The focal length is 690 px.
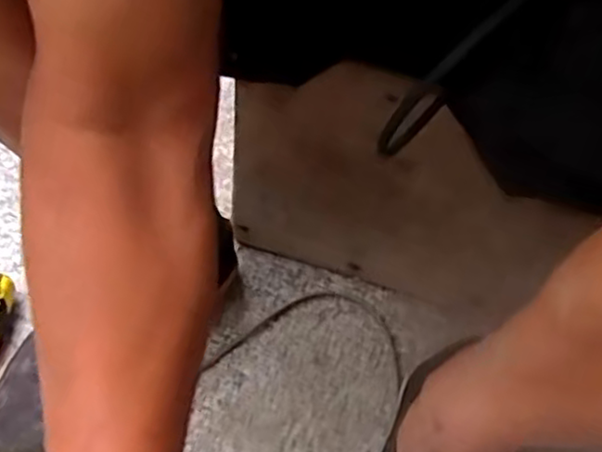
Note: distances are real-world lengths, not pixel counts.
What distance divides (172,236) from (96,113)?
0.060 metres

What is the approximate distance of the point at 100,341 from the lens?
0.889 feet

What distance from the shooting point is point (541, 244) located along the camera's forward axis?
1.645 ft

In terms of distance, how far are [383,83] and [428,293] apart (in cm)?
20.6

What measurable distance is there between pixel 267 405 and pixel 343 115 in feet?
0.734

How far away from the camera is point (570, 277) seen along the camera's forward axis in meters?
0.284

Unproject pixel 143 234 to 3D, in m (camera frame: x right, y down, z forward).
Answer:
(-0.066, 0.004, 0.282)

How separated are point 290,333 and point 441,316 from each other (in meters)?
0.126

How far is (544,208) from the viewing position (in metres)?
0.479

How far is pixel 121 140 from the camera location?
27.5 cm

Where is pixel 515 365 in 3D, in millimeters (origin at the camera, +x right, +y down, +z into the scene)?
(101, 68, 339)

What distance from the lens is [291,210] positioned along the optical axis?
56.3 centimetres

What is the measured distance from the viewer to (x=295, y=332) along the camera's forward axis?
56.8 cm

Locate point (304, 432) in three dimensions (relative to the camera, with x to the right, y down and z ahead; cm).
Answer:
(0.2, 15.7, 51.4)

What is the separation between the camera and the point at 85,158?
26.9 centimetres

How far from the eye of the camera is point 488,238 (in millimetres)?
522

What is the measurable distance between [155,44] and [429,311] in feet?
1.269

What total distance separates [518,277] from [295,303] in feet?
0.579
